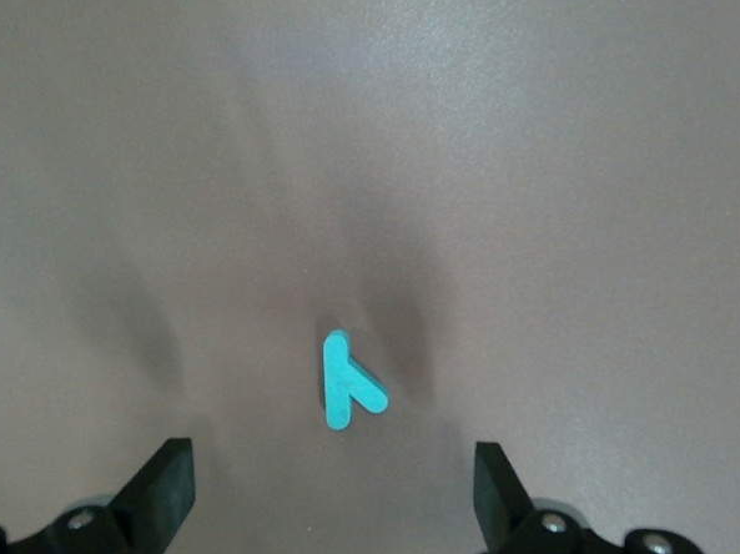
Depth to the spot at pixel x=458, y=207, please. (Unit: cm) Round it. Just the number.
17
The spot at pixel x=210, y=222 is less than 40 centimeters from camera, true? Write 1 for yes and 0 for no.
1
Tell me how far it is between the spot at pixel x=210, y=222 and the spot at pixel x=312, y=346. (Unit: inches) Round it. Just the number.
2
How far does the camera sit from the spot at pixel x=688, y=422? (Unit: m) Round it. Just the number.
0.18
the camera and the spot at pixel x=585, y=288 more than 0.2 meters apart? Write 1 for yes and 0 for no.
0
